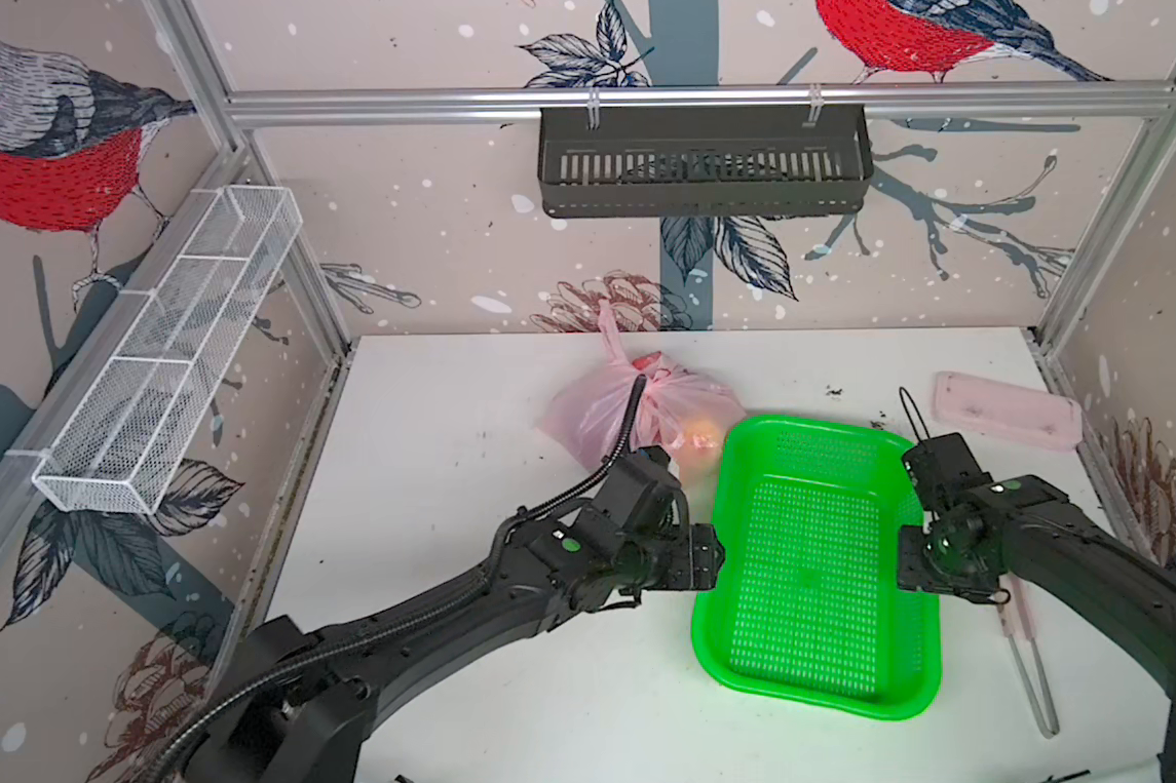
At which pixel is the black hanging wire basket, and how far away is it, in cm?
(594, 161), 97.4 cm
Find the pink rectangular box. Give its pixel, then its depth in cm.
(1024, 413), 110.6 cm
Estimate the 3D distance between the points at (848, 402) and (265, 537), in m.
0.895
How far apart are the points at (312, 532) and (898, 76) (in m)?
0.990
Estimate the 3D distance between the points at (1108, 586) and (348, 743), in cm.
51.3
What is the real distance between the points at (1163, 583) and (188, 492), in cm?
100.3
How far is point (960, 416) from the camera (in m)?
1.128
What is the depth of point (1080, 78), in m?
0.968
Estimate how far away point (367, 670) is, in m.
0.456
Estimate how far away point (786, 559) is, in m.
0.976
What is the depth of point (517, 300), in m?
1.252
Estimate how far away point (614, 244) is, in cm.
117.4
